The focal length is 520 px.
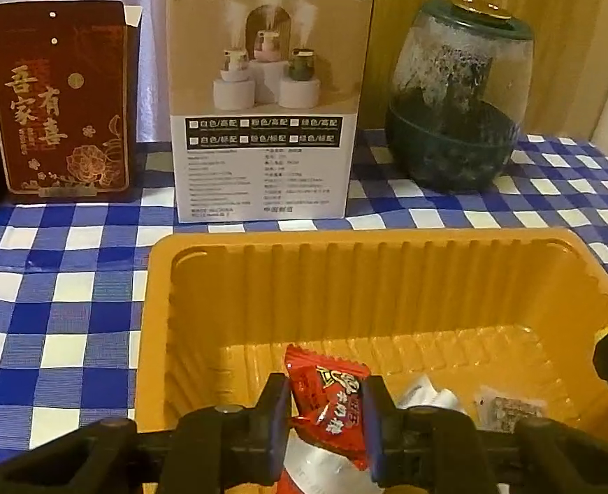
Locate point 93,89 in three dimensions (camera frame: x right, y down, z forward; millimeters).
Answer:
(-155, -115, 349)

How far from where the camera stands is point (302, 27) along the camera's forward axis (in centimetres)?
31.8

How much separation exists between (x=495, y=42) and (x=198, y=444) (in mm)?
395

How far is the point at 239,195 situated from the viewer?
1.295 feet

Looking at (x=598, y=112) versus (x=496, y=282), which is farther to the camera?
(x=598, y=112)

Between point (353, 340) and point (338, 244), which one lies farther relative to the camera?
point (353, 340)

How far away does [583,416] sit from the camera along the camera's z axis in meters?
0.28

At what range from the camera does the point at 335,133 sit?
37.2cm

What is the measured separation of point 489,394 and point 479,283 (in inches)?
3.20

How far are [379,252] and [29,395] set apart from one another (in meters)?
0.22

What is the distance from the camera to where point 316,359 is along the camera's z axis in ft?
0.53

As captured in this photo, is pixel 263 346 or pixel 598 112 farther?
pixel 598 112

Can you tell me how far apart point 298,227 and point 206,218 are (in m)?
0.07

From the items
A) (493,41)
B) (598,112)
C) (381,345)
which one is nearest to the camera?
(381,345)

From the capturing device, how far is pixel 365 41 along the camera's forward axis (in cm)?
33.0

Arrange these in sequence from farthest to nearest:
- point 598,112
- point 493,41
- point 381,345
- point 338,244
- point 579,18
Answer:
1. point 598,112
2. point 579,18
3. point 493,41
4. point 381,345
5. point 338,244

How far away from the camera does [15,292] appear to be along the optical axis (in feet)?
1.04

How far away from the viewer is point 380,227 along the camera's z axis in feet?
1.35

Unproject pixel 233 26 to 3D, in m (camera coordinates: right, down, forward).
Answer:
(-0.046, -0.141, 0.312)

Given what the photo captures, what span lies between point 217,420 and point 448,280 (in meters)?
0.25

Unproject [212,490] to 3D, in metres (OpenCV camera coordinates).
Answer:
(-0.014, 0.036, 0.070)

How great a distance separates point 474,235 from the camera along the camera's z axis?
311 millimetres

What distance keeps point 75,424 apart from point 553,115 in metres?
0.62
